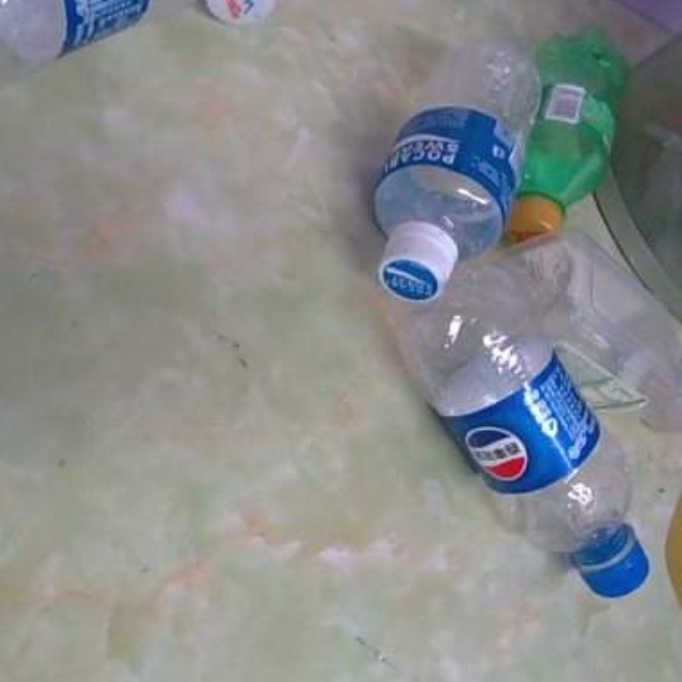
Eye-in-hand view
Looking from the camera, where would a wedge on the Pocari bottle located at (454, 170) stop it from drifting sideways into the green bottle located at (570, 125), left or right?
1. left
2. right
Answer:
2
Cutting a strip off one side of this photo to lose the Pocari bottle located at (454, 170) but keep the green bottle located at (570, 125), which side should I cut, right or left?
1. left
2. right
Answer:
1
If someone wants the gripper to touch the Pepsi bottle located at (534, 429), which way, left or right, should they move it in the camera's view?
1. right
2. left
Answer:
1
